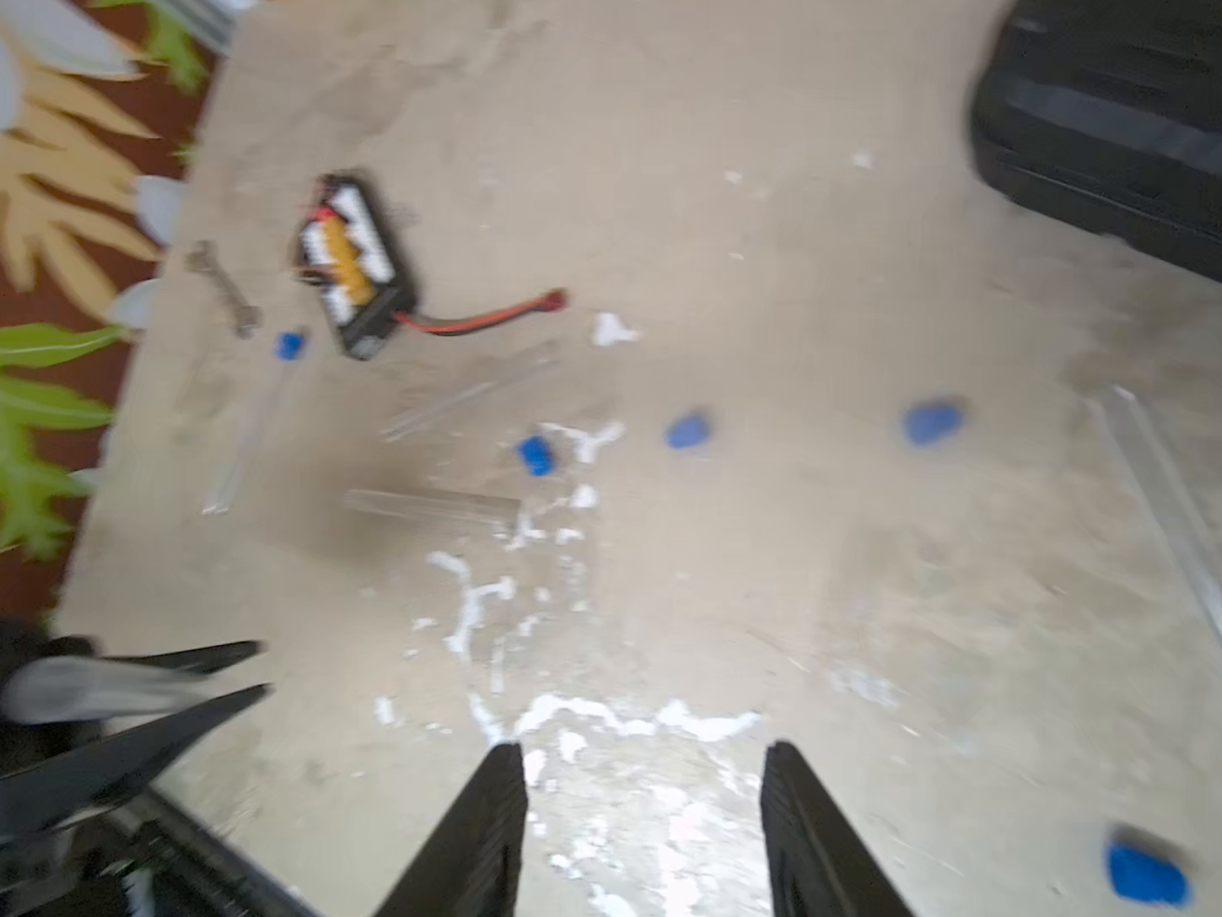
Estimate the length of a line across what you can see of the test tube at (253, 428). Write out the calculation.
Physical size ≈ 16.4 cm
Edge pixels: (216, 514), (296, 330)
Apparent size = √((296 - 216)² + (514 - 330)²) = 201 px
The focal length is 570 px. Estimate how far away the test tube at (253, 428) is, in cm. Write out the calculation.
Distance = focal length · physical size / apparent size = 570 · 16.4 / 201 = 46.5 cm
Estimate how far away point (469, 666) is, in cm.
35.1
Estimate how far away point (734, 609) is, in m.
0.29
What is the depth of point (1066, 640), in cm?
23.3
